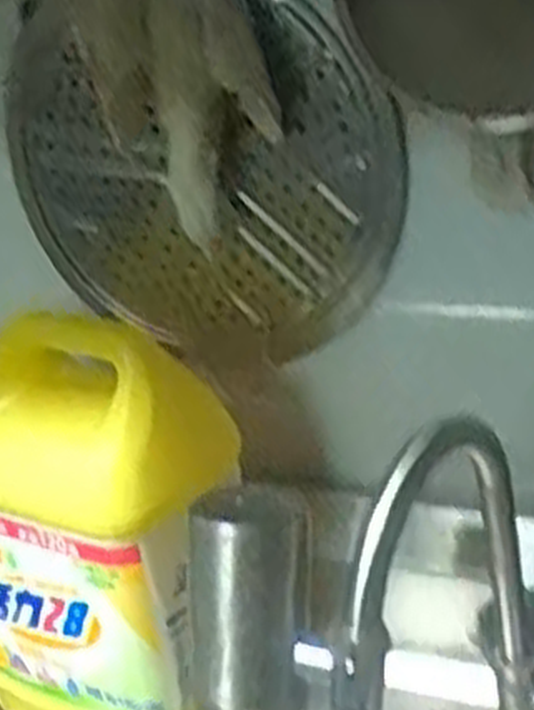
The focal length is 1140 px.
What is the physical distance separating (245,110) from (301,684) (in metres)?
0.33

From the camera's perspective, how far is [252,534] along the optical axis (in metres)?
0.49

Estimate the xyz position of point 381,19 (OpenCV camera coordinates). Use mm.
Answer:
(61, -177, 623)

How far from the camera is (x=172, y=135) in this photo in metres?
0.67

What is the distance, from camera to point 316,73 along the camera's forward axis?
2.133 feet

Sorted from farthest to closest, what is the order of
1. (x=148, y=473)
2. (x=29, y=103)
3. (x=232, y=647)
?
(x=29, y=103) → (x=148, y=473) → (x=232, y=647)

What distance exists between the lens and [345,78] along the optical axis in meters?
0.65

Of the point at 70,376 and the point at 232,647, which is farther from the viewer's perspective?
the point at 70,376

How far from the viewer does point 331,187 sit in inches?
27.02

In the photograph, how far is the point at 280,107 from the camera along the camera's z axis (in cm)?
67.2

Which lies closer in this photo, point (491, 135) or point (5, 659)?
point (491, 135)

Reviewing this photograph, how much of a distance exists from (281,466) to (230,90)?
25.3 cm

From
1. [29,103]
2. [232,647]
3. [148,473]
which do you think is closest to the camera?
[232,647]

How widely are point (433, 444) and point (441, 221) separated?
223 mm

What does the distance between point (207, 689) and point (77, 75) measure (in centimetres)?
37.4

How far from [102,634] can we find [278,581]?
200 millimetres

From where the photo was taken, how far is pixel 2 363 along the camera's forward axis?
640 mm

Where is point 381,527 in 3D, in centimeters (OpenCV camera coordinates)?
(5.0, 7.5, 49.0)

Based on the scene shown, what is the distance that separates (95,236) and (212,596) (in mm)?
337

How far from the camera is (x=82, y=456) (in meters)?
0.62

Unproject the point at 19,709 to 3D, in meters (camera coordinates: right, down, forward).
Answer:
(-0.173, 0.247, 0.770)

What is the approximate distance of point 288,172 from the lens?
0.69 metres
